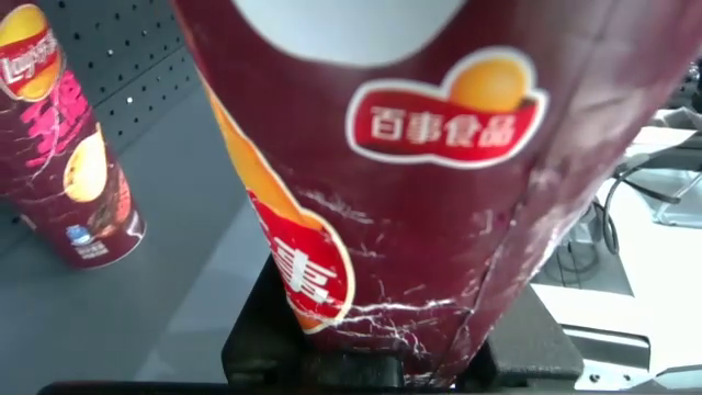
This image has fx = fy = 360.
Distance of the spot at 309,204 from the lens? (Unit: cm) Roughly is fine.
Estimated at 5 centimetres.
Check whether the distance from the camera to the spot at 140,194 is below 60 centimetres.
yes
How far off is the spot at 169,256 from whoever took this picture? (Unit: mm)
It's roughly 297 millimetres from the lens.
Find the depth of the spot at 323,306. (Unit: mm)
About 62 millimetres.
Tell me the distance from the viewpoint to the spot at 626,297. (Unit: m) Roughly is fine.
Its depth is about 0.44 metres.
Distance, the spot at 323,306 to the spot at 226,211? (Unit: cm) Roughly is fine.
Around 30 centimetres, point to point.
